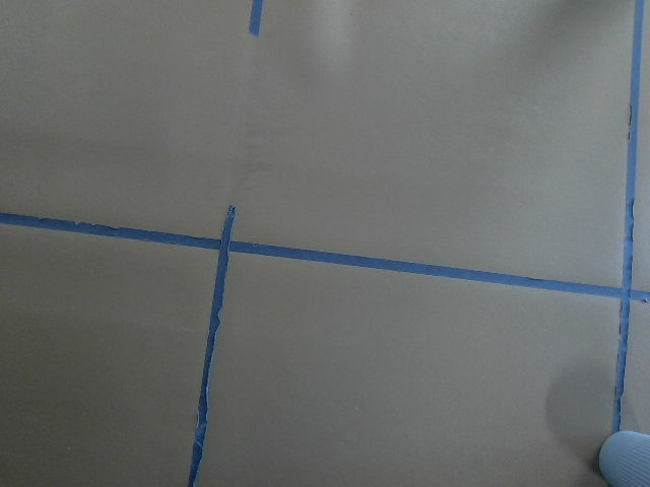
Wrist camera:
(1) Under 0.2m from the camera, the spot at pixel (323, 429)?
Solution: No
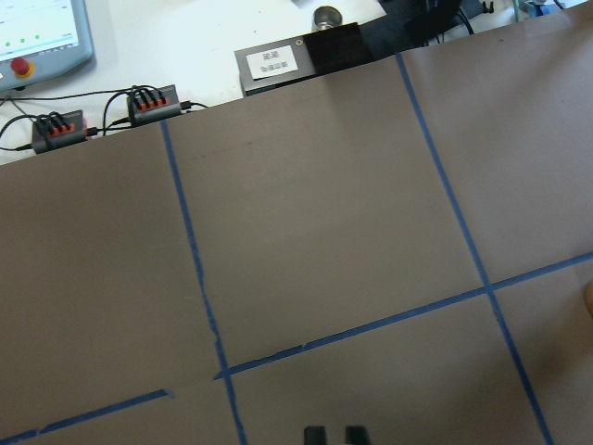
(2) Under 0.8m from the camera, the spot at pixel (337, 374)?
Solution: Yes
